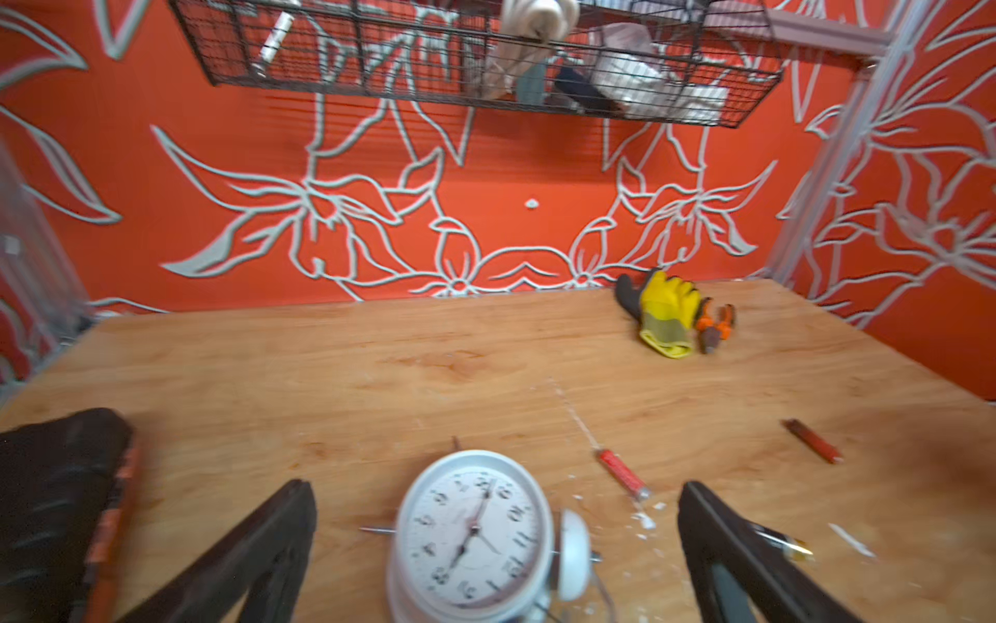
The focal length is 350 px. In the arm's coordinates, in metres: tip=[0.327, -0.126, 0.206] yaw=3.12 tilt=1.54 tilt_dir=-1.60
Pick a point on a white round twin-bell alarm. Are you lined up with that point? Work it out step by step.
White round twin-bell alarm: pixel (474, 534)
Going straight down, the gripper lands: below the picture
Gap right in the picture ≈ -0.008 m
Gap up in the picture ≈ 0.072 m
Picture right, in the arm's axes = (cos(yaw), sin(yaw)) = (cos(3.12), sin(3.12)) = (-1.000, 0.022)
Picture up, in the arm's axes = (-sin(yaw), cos(yaw)) = (-0.022, -1.000)
Move = gap right × picture right + gap up × picture up = -0.008 × (-1.000, 0.022) + 0.072 × (-0.022, -1.000) = (0.006, -0.072) m
New position = tip + move = (0.327, -0.126) + (0.006, -0.072) = (0.333, -0.198) m
Length of the move = √(0.006² + (-0.072)²) = 0.072 m
Lined up (within 0.02 m)? 0.072 ≥ 0.02, so no
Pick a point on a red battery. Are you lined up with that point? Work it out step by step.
Red battery: pixel (623, 475)
Going straight down, the gripper lands: below the picture
Gap right in the picture ≈ 0.122 m
Gap up in the picture ≈ 0.145 m
Picture right, in the arm's axes = (cos(yaw), sin(yaw)) = (cos(3.12), sin(3.12)) = (-1.000, 0.022)
Picture up, in the arm's axes = (-sin(yaw), cos(yaw)) = (-0.022, -1.000)
Move = gap right × picture right + gap up × picture up = 0.122 × (-1.000, 0.022) + 0.145 × (-0.022, -1.000) = (-0.125, -0.142) m
New position = tip + move = (0.327, -0.126) + (-0.125, -0.142) = (0.202, -0.268) m
Length of the move = √((-0.125)² + (-0.142)²) = 0.189 m
Lined up (within 0.02 m)? 0.189 ≥ 0.02, so no
